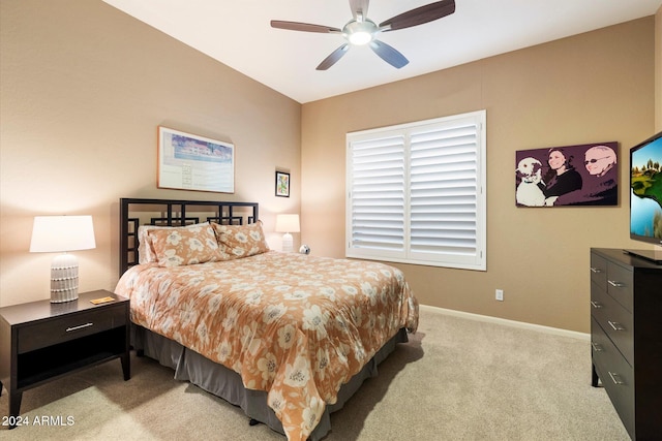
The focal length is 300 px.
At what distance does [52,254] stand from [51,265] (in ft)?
0.74

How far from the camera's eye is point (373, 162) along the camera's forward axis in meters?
4.30

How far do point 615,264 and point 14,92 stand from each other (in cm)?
411

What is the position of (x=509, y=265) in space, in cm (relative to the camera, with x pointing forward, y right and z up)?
(337, 203, -52)

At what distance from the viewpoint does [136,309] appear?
2418 mm

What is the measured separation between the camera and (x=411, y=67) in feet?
12.2

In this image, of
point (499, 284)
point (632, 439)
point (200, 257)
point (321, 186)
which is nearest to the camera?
point (632, 439)

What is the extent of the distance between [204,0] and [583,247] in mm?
4280

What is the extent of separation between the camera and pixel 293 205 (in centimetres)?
491

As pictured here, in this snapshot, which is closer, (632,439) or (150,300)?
(632,439)

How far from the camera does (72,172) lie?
2.49m

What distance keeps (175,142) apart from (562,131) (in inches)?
161

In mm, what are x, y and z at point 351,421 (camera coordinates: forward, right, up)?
(1801, 122, -1222)

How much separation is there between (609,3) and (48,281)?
522cm

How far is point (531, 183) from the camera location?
3.22 m

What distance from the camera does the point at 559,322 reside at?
3.13 m

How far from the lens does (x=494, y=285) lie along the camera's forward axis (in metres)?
3.46

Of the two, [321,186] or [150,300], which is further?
[321,186]

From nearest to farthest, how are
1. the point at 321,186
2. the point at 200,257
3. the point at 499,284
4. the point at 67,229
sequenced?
the point at 67,229 → the point at 200,257 → the point at 499,284 → the point at 321,186

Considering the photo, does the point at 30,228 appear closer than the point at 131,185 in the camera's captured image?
Yes

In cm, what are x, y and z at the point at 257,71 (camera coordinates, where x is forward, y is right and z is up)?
(390, -97, 196)

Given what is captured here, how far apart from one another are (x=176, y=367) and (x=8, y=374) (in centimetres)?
91

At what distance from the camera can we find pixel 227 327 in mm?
1780
